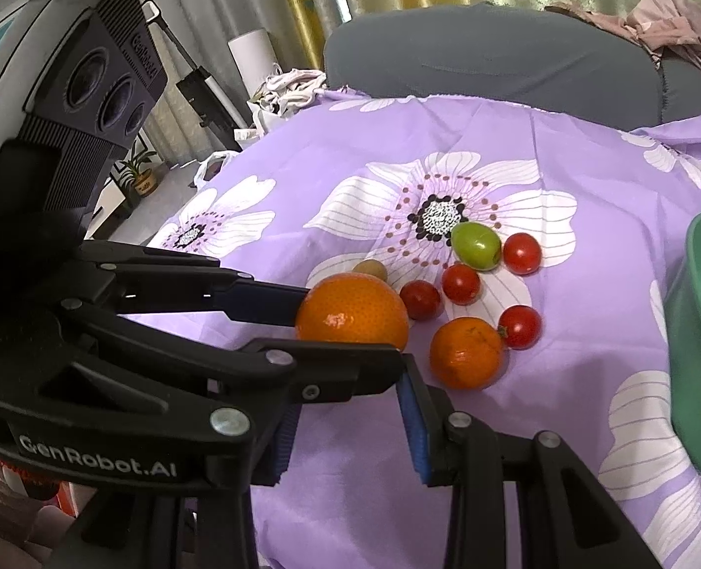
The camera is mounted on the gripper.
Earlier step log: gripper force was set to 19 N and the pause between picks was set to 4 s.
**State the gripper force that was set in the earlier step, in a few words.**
19 N

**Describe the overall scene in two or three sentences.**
A black robotic gripper reaches over a surface covered with a purple cloth printed with large white flowers. Several small round fruits, in orange, red and green, are grouped on the cloth, and part of a green container shows at the right edge. Behind them are a dark grey padded backrest, curtains and some household items.

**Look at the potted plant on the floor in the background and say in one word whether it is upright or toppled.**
Upright

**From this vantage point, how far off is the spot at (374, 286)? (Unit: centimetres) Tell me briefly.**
The camera is 11.1 centimetres from the spot at (374, 286).

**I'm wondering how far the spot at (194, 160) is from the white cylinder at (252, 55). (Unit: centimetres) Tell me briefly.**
124.5 centimetres or so.

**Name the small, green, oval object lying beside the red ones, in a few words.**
A small green fruit

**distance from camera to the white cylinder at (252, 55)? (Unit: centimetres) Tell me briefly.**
Approximately 89.5 centimetres.

